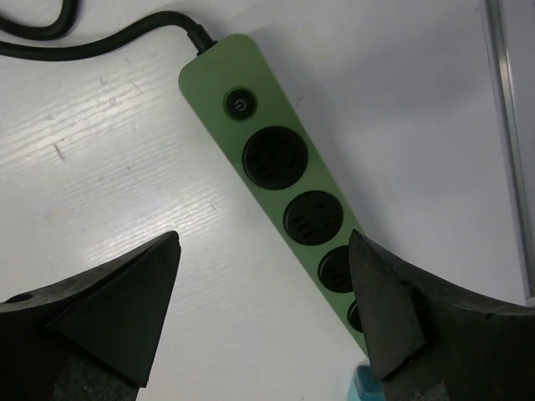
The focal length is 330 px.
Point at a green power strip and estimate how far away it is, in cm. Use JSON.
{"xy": [229, 85], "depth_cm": 16.6}
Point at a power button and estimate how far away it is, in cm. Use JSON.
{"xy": [240, 102], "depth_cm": 16.8}
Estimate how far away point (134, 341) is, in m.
0.10
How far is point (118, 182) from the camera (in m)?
0.21
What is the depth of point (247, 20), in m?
0.18
